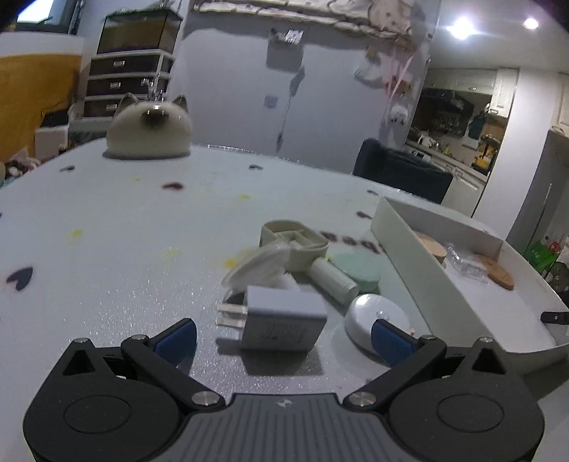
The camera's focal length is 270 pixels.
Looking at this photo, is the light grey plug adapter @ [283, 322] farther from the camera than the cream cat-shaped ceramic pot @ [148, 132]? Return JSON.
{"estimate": false}
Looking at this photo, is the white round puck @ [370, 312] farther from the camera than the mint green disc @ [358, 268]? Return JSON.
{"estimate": false}
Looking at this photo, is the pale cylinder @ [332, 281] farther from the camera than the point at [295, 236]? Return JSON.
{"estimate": false}
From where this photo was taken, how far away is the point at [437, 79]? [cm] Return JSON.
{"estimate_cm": 219.5}
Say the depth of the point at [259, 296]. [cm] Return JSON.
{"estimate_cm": 14.5}
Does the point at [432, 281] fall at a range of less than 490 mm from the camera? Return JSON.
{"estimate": true}
